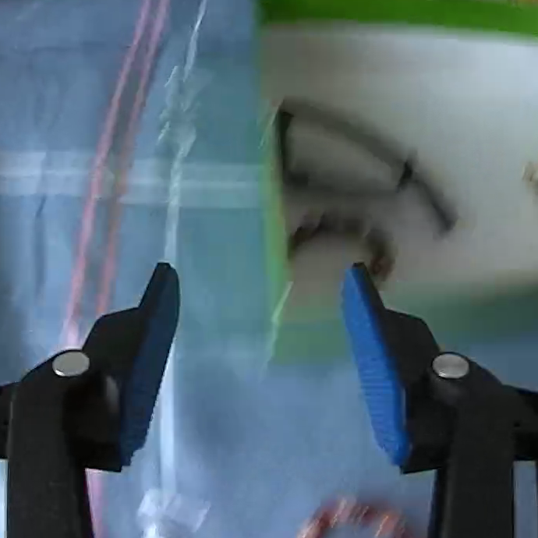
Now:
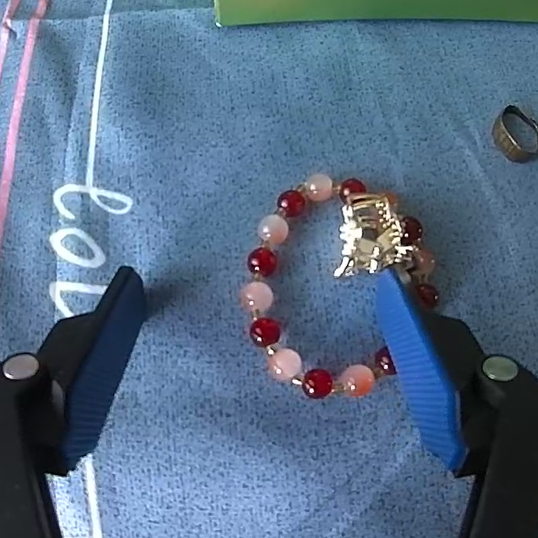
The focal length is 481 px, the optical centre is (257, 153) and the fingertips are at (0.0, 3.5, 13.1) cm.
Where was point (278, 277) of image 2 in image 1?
out of view
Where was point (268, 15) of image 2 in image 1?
[309, 356]
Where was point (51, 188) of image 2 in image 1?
[135, 504]
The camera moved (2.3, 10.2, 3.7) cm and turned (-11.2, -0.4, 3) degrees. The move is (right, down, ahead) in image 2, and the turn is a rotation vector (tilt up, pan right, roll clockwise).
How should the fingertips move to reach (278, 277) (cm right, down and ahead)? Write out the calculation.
In image 1: out of view, so can't triangulate
Depth ≈ 12.9 cm
Right of the camera = (x - centre x) × depth / focal length = (278 - 257) × 12.9 / 481 = 0.6 cm
Down from the camera = (y - centre y) × depth / focal length = (277 - 153) × 12.9 / 481 = 3.3 cm
Offset = (right, down, depth) - fingertips = (0.6, 3.3, 12.9) - (0.0, 3.5, 13.1) = (0.6, -0.2, -0.2) cm
Between the fingers? yes
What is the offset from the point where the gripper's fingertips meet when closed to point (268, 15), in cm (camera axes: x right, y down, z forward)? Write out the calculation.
In image 1: (309, 356)
Lens distortion: too large to triangulate
Depth ≈ 16.9 cm
Right of the camera ≈ 0.4 cm
Down from the camera ≈ -5.0 cm
Offset = (right, down, depth) - fingertips = (0.4, -5.0, 16.9) - (0.0, 3.5, 13.1) = (0.4, -8.5, 3.8) cm
Between the fingers? no
